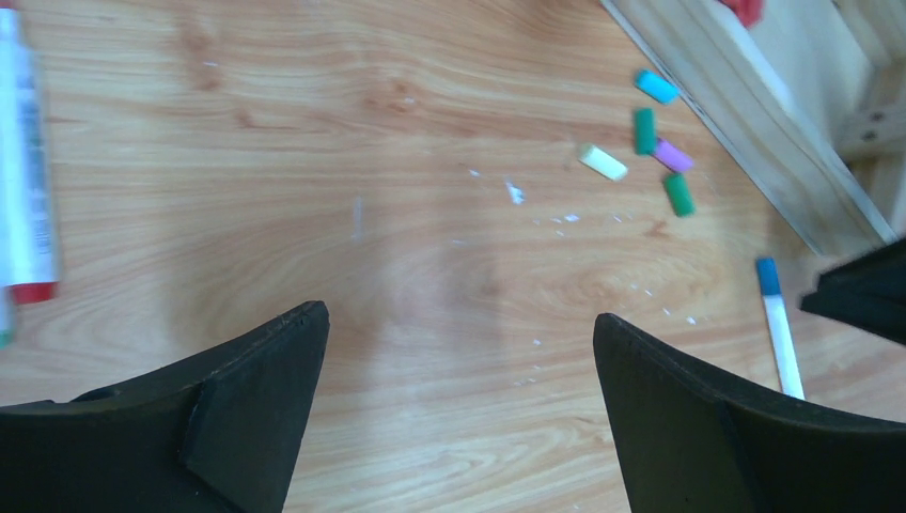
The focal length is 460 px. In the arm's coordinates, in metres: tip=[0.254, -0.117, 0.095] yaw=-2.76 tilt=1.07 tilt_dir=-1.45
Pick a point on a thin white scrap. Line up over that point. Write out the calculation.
Thin white scrap: pixel (517, 197)
Spot straight below the gripper: (384, 319)
Error right in the picture ≈ 0.075 m
Error up in the picture ≈ 0.071 m
Picture right, in the arm's axes = (cos(yaw), sin(yaw)) = (cos(-2.76), sin(-2.76)) = (-0.928, -0.372)
Picture up, in the arm's axes = (-sin(yaw), cos(yaw)) = (0.372, -0.928)
Move = error right · picture right + error up · picture up = 0.075 · (-0.928, -0.372) + 0.071 · (0.372, -0.928) = (-0.043, -0.094) m
Goal = tip + move = (0.254, -0.117) + (-0.043, -0.094) = (0.211, -0.211) m
Length of the move = √((-0.043)² + (-0.094)²) = 0.103 m
Lined up already (within 0.02 m)? 0.103 ≥ 0.02, so no
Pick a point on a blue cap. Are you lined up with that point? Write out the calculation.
Blue cap: pixel (768, 282)
Spot straight below the gripper: (384, 319)
Error right in the picture ≈ 0.305 m
Error up in the picture ≈ 0.035 m
Picture right, in the arm's axes = (cos(yaw), sin(yaw)) = (cos(-2.76), sin(-2.76)) = (-0.928, -0.372)
Picture up, in the arm's axes = (-sin(yaw), cos(yaw)) = (0.372, -0.928)
Move = error right · picture right + error up · picture up = 0.305 · (-0.928, -0.372) + 0.035 · (0.372, -0.928) = (-0.270, -0.146) m
Goal = tip + move = (0.254, -0.117) + (-0.270, -0.146) = (-0.016, -0.263) m
Length of the move = √((-0.270)² + (-0.146)²) = 0.307 m
Lined up (within 0.02 m)? 0.307 ≥ 0.02, so no
